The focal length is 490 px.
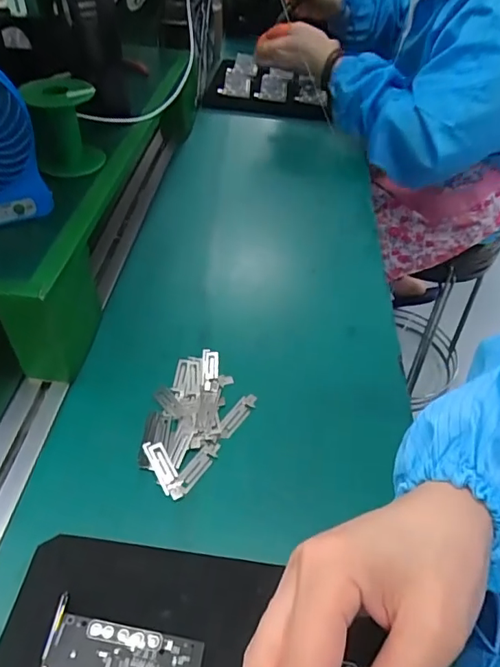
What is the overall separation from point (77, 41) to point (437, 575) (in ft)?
1.977

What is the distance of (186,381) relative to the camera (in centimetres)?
44.5

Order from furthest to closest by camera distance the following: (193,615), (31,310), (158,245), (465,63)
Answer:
1. (158,245)
2. (465,63)
3. (31,310)
4. (193,615)

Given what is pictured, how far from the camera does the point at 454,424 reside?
0.253m

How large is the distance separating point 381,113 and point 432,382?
0.956 meters

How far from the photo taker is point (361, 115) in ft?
2.400

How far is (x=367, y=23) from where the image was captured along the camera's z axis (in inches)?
37.21

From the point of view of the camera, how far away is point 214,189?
0.833 metres

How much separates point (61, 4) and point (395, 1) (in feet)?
2.033

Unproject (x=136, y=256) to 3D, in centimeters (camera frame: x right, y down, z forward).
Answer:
(-17.6, -11.9, 76.5)

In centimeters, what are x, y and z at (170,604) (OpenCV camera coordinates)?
(-4.9, 16.7, 30.5)

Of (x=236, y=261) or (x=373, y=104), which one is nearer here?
(x=373, y=104)

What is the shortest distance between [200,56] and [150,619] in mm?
835

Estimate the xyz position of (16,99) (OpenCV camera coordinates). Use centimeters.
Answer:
(-17.0, -17.0, 36.1)

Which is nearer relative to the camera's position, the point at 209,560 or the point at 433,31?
the point at 209,560

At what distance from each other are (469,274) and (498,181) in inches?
9.63

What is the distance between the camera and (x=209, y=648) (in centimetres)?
29.1

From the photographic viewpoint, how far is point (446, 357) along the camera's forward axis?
1406 millimetres

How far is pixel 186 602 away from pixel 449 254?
0.816m

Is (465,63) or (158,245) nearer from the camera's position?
(465,63)

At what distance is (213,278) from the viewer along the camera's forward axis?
85.0cm

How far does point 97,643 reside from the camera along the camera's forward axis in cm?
28.2

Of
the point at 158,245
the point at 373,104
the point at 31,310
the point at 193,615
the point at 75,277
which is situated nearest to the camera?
the point at 193,615
